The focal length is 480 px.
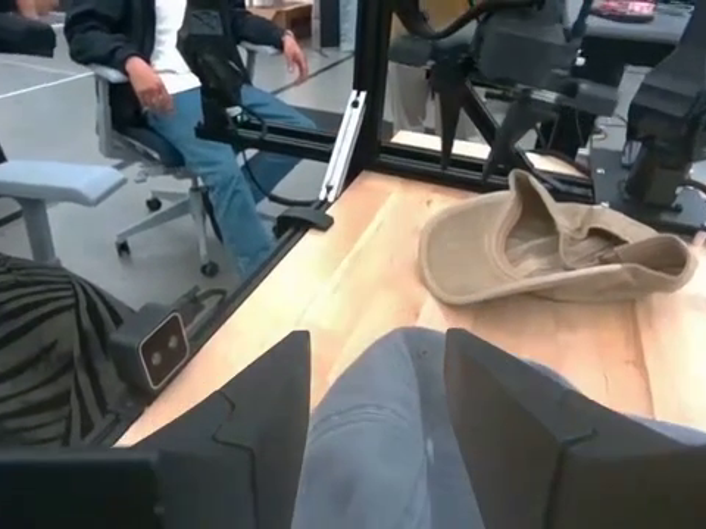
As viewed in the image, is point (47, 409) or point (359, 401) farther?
point (47, 409)

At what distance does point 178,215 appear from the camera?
2111mm

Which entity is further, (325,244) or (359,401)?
(325,244)

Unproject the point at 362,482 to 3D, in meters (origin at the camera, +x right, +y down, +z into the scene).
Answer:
(0.004, 0.103, 0.223)

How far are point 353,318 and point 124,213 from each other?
209.6 centimetres

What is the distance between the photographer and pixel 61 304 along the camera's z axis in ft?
2.062

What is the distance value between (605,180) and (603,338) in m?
0.293

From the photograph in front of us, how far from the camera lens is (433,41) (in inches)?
14.75

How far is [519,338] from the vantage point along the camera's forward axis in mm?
409

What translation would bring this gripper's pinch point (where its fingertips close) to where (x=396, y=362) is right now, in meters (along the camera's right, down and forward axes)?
(0.020, 0.042, 0.188)

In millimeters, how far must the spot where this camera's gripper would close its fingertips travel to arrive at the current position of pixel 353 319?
309

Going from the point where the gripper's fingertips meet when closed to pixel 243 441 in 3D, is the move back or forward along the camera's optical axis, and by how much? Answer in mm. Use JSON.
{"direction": "back", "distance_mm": 52}

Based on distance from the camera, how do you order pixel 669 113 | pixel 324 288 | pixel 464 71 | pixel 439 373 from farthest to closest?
pixel 669 113 → pixel 324 288 → pixel 464 71 → pixel 439 373

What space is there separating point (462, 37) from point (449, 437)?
297 millimetres

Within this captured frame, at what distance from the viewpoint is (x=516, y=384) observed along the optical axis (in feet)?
0.256

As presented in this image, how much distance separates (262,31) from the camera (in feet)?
5.453

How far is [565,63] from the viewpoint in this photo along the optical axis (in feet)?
1.050

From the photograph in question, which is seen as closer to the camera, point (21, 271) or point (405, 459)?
point (405, 459)

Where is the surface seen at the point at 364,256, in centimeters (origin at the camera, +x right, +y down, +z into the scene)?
(1.1, -0.8, 50.1)

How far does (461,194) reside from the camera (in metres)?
0.631

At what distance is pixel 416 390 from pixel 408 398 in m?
0.019

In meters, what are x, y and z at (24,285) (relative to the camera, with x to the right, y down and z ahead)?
(-0.461, 0.030, 0.647)

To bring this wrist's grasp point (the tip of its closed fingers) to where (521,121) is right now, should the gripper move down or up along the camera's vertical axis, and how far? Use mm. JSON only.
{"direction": "up", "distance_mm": 135}

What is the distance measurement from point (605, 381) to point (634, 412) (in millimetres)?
30

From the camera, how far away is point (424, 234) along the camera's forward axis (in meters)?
0.482

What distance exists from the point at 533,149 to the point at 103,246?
5.906 feet

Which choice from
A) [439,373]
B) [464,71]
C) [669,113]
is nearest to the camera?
[439,373]
